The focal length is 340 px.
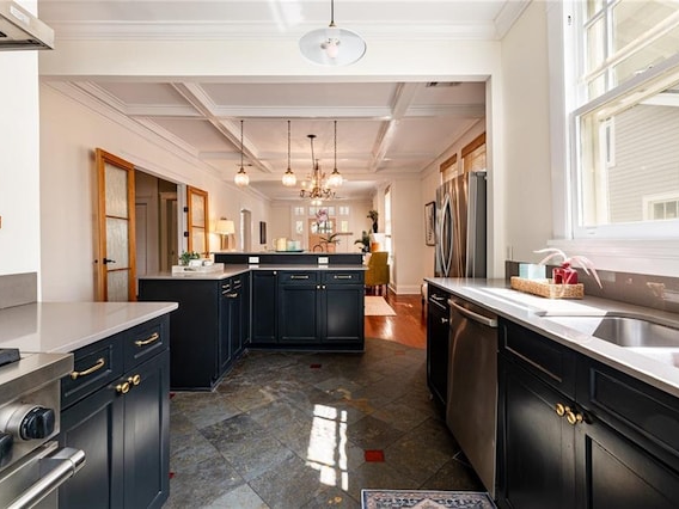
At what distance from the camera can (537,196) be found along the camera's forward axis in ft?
7.58

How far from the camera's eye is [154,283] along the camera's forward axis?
9.41 feet

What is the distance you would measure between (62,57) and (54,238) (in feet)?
5.09

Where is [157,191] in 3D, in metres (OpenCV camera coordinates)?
(-3.78, -1.30, 7.10)

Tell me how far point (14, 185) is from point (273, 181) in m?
7.07

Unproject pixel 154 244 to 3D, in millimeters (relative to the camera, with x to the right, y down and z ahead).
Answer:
(-3851, -212, 7150)

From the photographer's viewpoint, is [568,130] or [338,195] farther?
[338,195]

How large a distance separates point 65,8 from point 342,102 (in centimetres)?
253

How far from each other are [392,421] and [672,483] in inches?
70.9

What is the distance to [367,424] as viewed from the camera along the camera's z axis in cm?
229

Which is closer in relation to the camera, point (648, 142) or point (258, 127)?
point (648, 142)

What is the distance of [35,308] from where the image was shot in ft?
4.65

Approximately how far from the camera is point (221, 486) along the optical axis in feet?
5.60

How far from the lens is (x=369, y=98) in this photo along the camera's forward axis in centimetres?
391

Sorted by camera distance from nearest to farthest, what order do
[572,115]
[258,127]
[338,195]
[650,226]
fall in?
[650,226] → [572,115] → [258,127] → [338,195]

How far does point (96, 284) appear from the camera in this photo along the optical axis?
366 centimetres

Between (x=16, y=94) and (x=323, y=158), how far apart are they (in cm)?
541

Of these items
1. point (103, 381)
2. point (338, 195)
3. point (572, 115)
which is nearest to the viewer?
point (103, 381)

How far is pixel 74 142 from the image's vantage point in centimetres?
346

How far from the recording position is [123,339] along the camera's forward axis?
48.2 inches

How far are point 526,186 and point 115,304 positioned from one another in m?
2.59

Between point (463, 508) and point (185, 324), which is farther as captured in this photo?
point (185, 324)

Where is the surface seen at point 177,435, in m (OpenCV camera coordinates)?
(-1.02, 1.15, 2.17)
